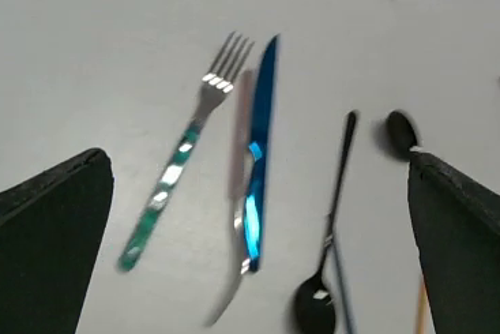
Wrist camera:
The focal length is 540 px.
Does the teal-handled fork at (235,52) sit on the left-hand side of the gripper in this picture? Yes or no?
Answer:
yes
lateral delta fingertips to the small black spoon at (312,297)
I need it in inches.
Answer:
1.3 in to the right
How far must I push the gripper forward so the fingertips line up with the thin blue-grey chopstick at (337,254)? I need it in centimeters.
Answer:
10.7 cm
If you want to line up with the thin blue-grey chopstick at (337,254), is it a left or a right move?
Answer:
right
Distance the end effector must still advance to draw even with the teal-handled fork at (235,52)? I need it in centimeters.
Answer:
26.3 cm
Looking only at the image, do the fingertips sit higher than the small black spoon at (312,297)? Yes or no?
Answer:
yes
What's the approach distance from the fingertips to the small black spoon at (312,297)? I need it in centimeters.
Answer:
6.5 cm
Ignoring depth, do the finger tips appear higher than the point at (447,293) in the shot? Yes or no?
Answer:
yes
